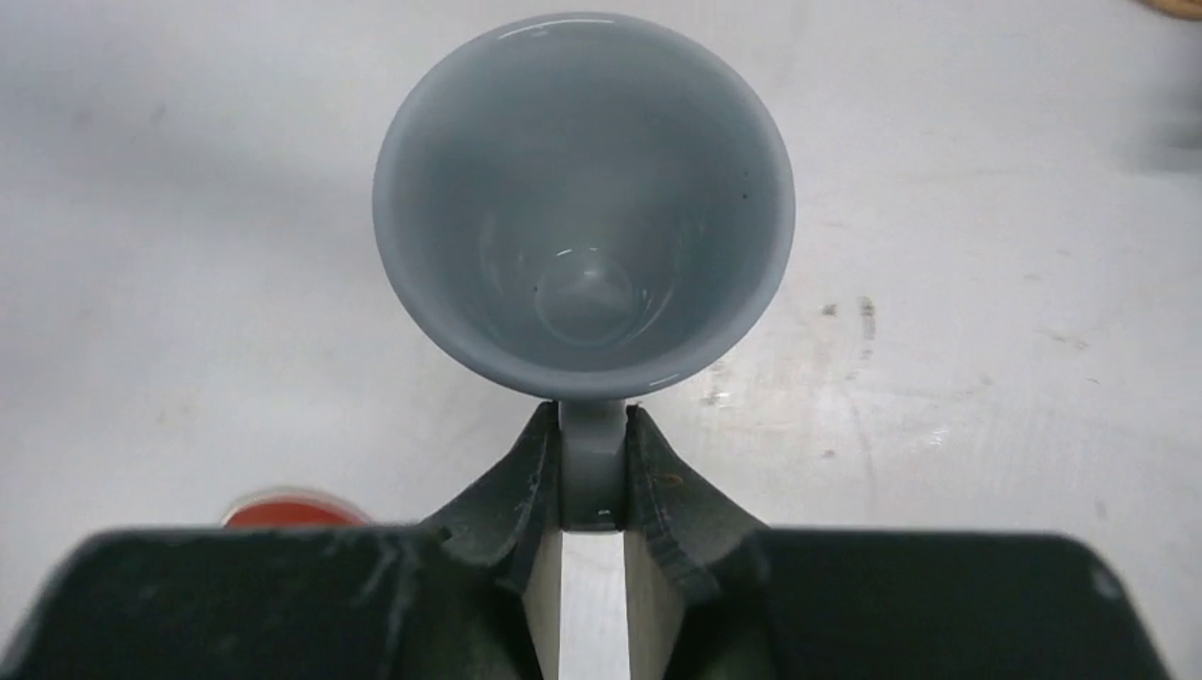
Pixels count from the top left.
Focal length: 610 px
1. Depth estimate for the grey-blue cup at (x=581, y=194), please. A rough figure will do.
About 16 centimeters.
2. Grasp planning: width of the grey-blue cup at (x=581, y=194)? A rough figure will do.
About 9 centimeters.
